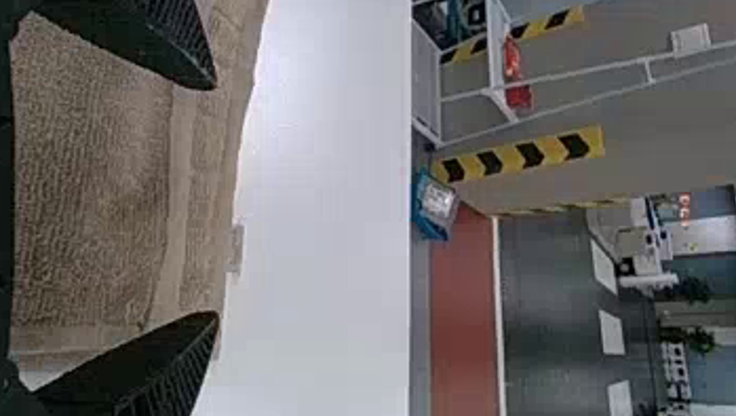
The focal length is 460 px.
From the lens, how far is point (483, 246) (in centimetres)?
274.2

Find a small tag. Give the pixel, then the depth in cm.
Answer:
(237, 250), 24.5 cm

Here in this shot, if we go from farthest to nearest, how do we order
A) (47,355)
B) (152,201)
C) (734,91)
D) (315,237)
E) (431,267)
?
(431,267)
(734,91)
(315,237)
(152,201)
(47,355)

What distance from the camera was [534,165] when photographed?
2.008 m

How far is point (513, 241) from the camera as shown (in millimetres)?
3237

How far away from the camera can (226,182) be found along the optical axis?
0.243 metres

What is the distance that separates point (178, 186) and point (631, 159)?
2.102 metres

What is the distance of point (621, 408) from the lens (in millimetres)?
5831

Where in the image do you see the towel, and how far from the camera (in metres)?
(91, 178), 0.191 metres

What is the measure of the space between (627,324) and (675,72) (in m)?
7.193

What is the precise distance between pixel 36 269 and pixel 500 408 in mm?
2797

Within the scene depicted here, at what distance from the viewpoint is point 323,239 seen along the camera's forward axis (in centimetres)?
30.7

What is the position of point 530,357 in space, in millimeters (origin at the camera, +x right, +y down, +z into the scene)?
(1152, 1061, 3186)

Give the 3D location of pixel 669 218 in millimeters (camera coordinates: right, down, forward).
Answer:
(7256, 258, 10514)

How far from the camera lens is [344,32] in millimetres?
359

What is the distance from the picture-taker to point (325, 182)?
31.6 cm

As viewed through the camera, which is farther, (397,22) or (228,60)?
(397,22)

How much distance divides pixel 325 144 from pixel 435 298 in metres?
1.894

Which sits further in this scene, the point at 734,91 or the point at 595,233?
the point at 595,233
